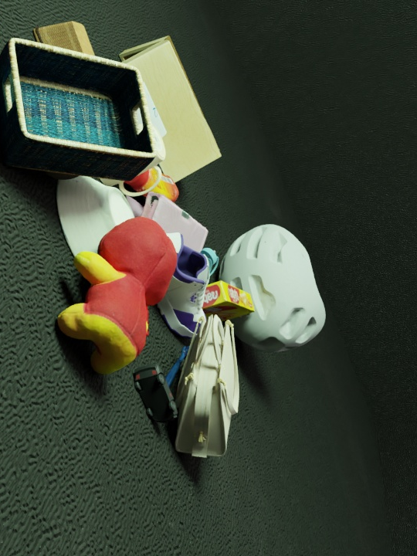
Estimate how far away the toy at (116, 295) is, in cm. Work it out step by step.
Endpoints: (154, 221), (93, 370)
Physical size ≈ 21.0 cm
Size in the image = √((154 - 93)² + (370 - 221)²) = 161 px
Focal length ≈ 710 px
Distance from the camera = focal length · physical size / size in the image = 710 · 21.0 / 161 = 92.6 cm
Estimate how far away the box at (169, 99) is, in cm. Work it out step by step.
Endpoints: (144, 43), (195, 171)
Physical size ≈ 27.5 cm
Size in the image = √((195 - 144)² + (171 - 43)²) = 138 px
Distance from the camera = focal length · physical size / size in the image = 710 · 27.5 / 138 = 141.5 cm
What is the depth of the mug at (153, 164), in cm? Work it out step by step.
Endpoints: (102, 183), (164, 127)
Physical size ≈ 13.5 cm
Size in the image = √((164 - 102)² + (183 - 127)²) = 84 px
Distance from the camera = focal length · physical size / size in the image = 710 · 13.5 / 84 = 114.1 cm
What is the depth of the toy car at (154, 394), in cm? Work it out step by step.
Endpoints: (143, 368), (167, 423)
Physical size ≈ 8.7 cm
Size in the image = √((167 - 143)² + (423 - 368)²) = 60 px
Distance from the camera = focal length · physical size / size in the image = 710 · 8.7 / 60 = 102.9 cm
